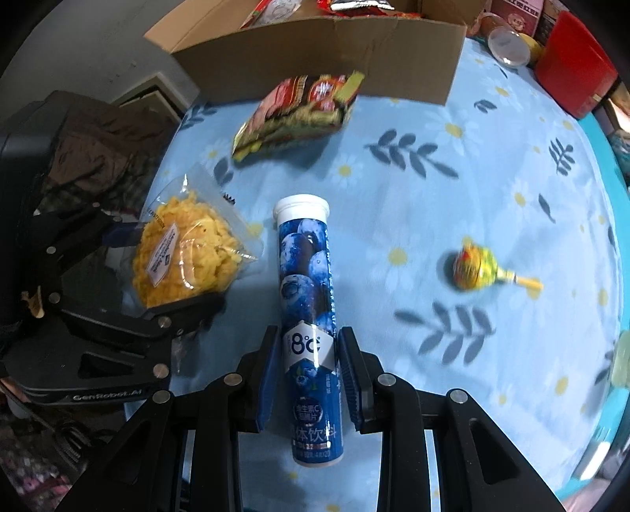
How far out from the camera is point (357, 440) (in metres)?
0.119

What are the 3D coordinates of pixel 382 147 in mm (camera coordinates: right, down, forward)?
(52, -86, 152)

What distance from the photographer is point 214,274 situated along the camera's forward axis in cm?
13.2

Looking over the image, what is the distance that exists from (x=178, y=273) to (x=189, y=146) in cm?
13.9

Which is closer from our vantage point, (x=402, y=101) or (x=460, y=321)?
(x=460, y=321)

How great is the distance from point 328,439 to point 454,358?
0.085m

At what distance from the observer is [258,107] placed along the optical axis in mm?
140

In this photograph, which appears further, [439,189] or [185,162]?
[185,162]

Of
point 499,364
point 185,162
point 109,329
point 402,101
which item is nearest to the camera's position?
point 109,329

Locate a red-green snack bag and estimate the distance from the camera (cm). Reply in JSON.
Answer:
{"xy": [295, 114], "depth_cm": 12.1}

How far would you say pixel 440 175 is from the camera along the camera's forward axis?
5.52 inches

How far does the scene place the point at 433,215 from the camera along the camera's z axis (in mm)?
137

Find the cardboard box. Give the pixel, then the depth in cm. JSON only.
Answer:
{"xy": [315, 59], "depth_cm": 13.0}

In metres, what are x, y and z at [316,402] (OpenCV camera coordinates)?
(0.003, 0.060, 0.098)

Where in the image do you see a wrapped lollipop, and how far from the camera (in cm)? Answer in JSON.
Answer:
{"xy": [477, 268], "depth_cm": 10.8}

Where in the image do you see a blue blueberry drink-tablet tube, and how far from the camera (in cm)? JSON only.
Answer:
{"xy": [309, 299], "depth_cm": 11.1}

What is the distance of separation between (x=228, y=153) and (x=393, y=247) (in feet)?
0.486

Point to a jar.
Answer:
[508, 43]

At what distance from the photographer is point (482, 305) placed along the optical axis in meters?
0.121

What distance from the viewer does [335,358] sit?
0.355 ft

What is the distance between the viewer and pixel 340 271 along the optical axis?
0.467 feet

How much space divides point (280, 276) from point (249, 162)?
10.4 cm

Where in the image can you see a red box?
[575,67]
